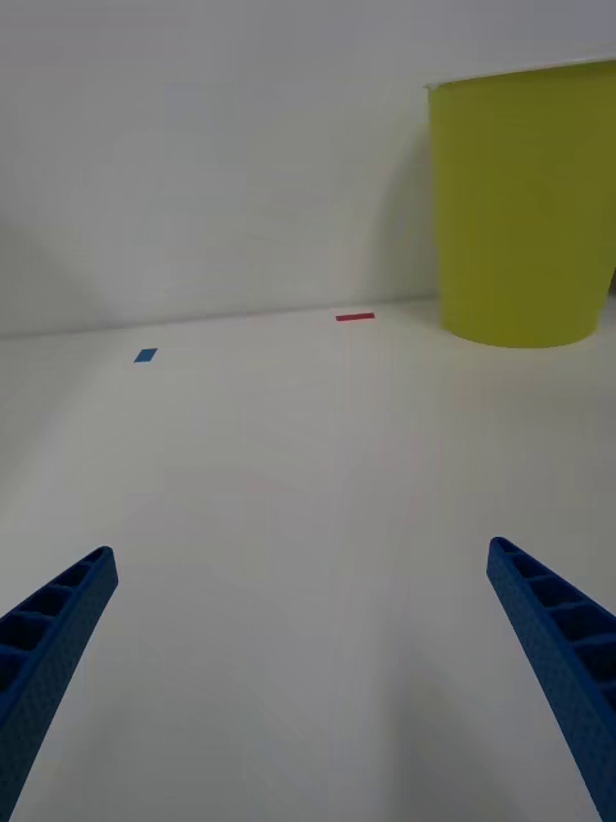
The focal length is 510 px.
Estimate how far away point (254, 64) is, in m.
0.508
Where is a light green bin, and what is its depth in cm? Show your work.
Position in the image: (525, 206)
Edges: (522, 72), (522, 347)
Apparent size = 347 - 72 = 275 px
Actual size: about 22.9 cm
Distance = focal length * actual size / apparent size = 510 * 22.9 / 275 = 42.5 cm
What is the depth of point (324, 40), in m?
0.499
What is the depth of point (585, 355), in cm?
46.6
